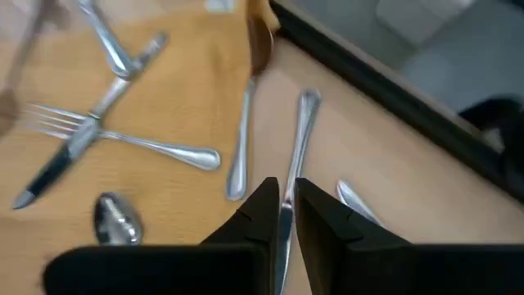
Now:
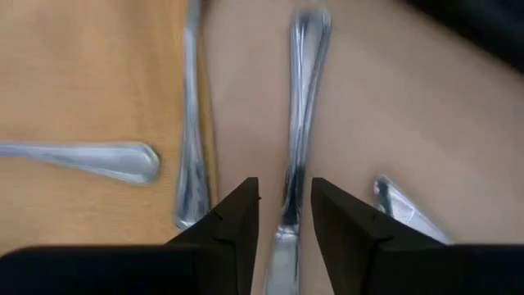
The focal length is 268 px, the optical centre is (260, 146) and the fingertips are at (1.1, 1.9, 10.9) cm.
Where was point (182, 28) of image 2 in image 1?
[243, 92]
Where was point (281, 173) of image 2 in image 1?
[287, 173]
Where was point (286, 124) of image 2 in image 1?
[292, 148]
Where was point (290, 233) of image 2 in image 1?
[290, 205]
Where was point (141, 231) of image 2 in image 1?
[206, 197]
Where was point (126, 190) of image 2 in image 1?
[200, 174]
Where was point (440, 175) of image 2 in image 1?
[375, 183]
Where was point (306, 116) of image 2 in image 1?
[303, 145]
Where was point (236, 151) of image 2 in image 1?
[263, 159]
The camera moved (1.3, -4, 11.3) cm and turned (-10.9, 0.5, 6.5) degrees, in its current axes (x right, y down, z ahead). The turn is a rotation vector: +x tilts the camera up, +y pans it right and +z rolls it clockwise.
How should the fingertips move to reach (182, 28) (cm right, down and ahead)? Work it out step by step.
Match in image 1: (243, 92)
Lens distortion: small
With the camera's turn undone = (243, 92) rotated by (10.9, -0.5, -6.5) degrees = (230, 39)
Parallax in x = 230 - 182 = 48 px
Pixels from centre = 230 - 260 = -30 px
Depth = (focal length * move right - pixels from centre * move ahead) / parallax = (268 * 1.3 - (-30) * 11.3) / 48 = (348.4 - (-339)) / 48 = 687.4 / 48 = 14.3 cm
Right of the camera = (x - centre x) * depth / focal length = (182 - 260) * 14.3 / 268 = -4.2 cm
Down from the camera = (y - centre y) * depth / focal length = (28 - 146) * 14.3 / 268 = -6.3 cm
From the fingertips = (right, down, depth) - fingertips = (-4.2, -6.3, 14.3) - (1.1, 1.9, 10.9) = (-5.3, -8.2, 3.4) cm
Would closing now pinch that exact spot? no
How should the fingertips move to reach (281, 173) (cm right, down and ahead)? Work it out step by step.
Match in image 1: (287, 173)
Lens distortion: small
With the camera's turn undone = (287, 173) rotated by (10.9, -0.5, -6.5) degrees = (285, 119)
Parallax in y = 119 - 173 = -54 px
Pixels from centre = 119 - 146 = -27 px
Depth = (focal length * move down - pixels from centre * move ahead) / parallax = (268 * (-4) - (-27) * 11.3) / (-54) = (-1072 - (-305.1)) / (-54) = -766.9 / (-54) = 14.2 cm
Right of the camera = (x - centre x) * depth / focal length = (281 - 260) * 14.2 / 268 = 1.1 cm
Down from the camera = (y - centre y) * depth / focal length = (173 - 146) * 14.2 / 268 = 1.4 cm
From the fingertips = (right, down, depth) - fingertips = (1.1, 1.4, 14.2) - (1.1, 1.9, 10.9) = (0.0, -0.5, 3.3) cm
Would closing now pinch that exact spot? no
